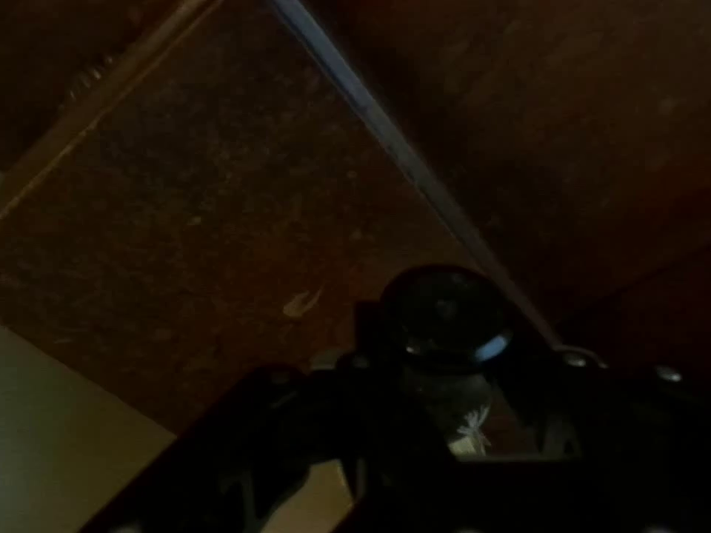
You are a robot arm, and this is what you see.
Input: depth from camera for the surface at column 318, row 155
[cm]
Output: 24.3 centimeters.
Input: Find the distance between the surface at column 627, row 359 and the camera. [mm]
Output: 420 millimeters.
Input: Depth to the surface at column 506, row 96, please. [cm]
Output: 36.0 centimeters.
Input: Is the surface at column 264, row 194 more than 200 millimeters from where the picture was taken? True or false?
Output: True.
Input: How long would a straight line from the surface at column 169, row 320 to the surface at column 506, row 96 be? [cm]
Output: 25.4 centimeters.
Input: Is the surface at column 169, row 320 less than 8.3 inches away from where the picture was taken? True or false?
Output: False.
